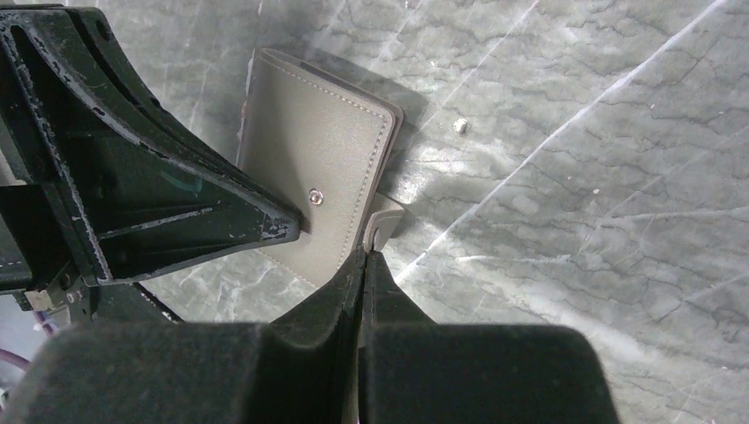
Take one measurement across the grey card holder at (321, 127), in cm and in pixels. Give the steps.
True span ≈ 10.3 cm
Edges: (306, 280), (336, 77)
Apparent span = √((336 - 306)² + (280 - 77)²) = 205 px
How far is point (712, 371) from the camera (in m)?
0.138
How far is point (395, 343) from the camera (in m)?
0.032
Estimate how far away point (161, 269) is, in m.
0.165
